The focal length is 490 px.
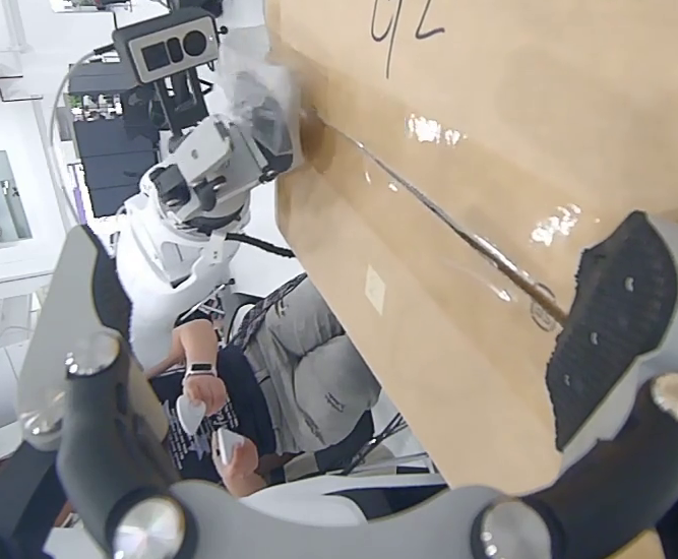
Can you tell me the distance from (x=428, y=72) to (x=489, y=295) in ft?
0.247

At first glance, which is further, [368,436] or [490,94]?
[368,436]

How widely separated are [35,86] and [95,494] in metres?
6.833

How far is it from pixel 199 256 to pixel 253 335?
0.839 m

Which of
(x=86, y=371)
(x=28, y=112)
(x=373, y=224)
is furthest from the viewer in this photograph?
(x=28, y=112)

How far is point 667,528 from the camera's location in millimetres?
77

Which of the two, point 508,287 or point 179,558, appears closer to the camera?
point 179,558

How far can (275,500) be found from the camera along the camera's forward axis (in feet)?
1.950

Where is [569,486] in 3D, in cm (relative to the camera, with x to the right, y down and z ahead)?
(3.0, 2.7, 6.7)

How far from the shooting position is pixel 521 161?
0.398ft

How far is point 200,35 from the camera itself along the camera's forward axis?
31.4 centimetres

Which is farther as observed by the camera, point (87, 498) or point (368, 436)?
point (368, 436)

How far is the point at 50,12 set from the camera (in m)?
5.059

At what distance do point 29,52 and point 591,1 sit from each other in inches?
269.16

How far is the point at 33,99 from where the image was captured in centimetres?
541.1

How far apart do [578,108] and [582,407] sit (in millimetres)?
68

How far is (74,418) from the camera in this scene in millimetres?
79

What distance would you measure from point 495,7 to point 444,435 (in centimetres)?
16.9

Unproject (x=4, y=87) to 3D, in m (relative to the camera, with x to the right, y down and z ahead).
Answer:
(-3.906, -2.194, 5.374)

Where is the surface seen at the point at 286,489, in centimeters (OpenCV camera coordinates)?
(-6.7, 25.7, 64.5)

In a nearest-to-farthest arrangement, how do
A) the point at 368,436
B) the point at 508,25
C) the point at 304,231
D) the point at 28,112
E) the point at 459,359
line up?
the point at 508,25, the point at 459,359, the point at 304,231, the point at 368,436, the point at 28,112

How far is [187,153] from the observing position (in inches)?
11.72

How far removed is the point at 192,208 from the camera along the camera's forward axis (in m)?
0.313
